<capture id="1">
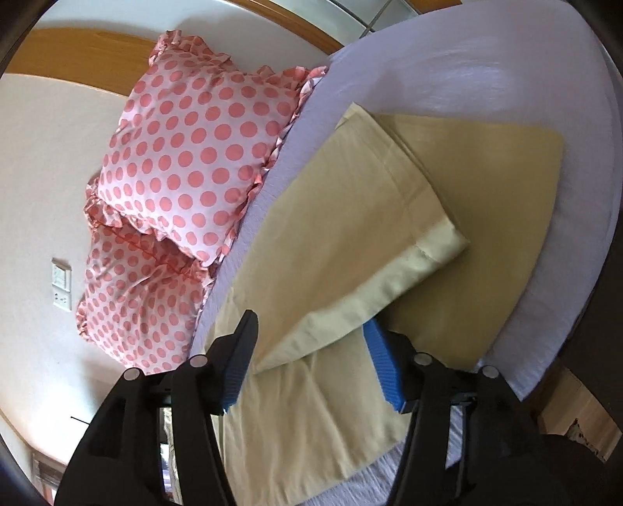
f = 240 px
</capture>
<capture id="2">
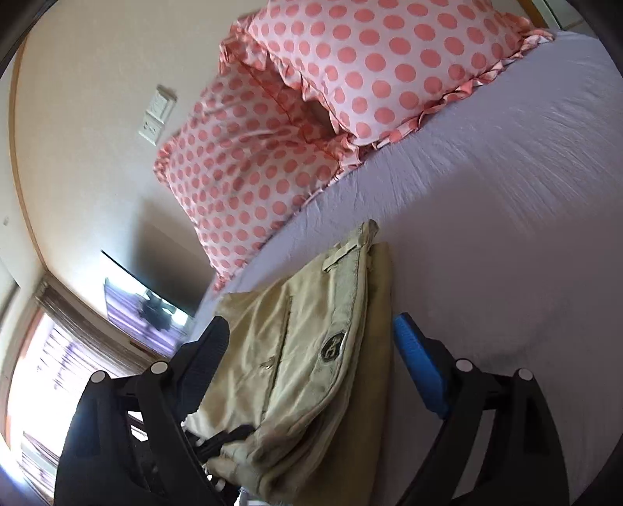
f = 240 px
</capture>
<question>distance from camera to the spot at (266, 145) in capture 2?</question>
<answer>Looks like 465 mm.</answer>
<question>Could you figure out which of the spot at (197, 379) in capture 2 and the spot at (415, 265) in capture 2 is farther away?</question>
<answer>I think the spot at (415, 265) in capture 2.</answer>
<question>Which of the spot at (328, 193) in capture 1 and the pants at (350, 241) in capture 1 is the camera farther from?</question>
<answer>The spot at (328, 193) in capture 1 is more distant.</answer>
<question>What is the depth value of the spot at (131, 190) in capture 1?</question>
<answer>The depth is 363 mm.</answer>
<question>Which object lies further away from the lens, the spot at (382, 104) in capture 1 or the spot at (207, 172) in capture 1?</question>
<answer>Looks like the spot at (207, 172) in capture 1.</answer>
